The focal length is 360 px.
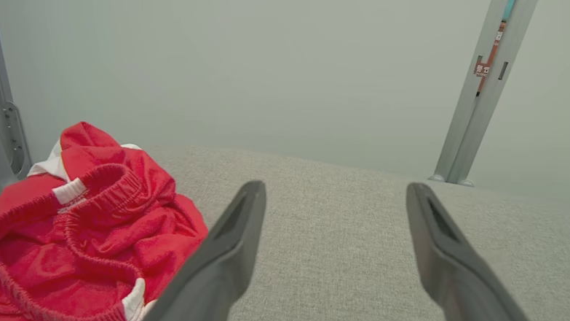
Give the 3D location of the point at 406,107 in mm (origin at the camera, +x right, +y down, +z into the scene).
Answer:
(249, -109, 710)

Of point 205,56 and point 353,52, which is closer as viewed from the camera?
point 353,52

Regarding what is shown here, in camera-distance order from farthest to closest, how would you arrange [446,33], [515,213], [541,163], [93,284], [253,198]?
[541,163], [446,33], [515,213], [93,284], [253,198]

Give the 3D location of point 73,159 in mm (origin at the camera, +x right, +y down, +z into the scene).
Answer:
(-183, -1, 329)

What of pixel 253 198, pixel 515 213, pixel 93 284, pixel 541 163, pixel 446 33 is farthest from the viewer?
pixel 541 163

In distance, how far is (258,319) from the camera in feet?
0.790

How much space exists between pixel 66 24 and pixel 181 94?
261 mm

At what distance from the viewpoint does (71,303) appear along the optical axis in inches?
9.66

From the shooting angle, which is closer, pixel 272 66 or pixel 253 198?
pixel 253 198

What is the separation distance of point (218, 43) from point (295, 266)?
56.1 centimetres

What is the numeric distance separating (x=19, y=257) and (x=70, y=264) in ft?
0.127

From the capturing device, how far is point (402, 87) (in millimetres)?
695

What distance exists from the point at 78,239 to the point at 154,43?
0.581m

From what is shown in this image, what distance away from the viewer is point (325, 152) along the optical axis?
30.85 inches

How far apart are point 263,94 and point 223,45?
122 mm

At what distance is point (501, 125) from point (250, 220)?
2.486ft

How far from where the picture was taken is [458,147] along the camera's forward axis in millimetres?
727

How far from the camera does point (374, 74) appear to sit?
69.4 cm

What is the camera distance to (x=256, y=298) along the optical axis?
0.840ft

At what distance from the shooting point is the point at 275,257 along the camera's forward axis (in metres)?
0.293

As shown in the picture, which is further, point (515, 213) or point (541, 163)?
point (541, 163)

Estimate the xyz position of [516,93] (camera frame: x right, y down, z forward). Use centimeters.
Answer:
(45.6, -13.5, 65.8)

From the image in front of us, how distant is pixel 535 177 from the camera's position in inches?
28.33
